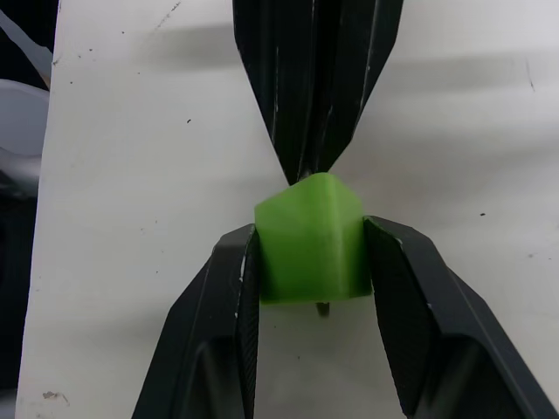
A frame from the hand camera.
Question: So how far away from us is the spot at pixel 453,300 in this picture in millimetres? A rough figure will do. Digits only.
Answer: 60

Question: Report the depth value at the spot at pixel 339,220. (Unit: millimetres) A rough figure will do. Digits only.
Answer: 79

Question: Say the depth of the spot at pixel 491,314. (Unit: millimetres) A rough figure will do. Digits only.
Answer: 60

Question: Distance of the spot at pixel 339,220 relative to the spot at pixel 491,314 in millimetres? A rough figure will do. Digits only.
Answer: 34

Question: Along the viewing direction, how far away is the spot at pixel 446,76 in millimetres? A rough figure will do. Digits only.
Answer: 116

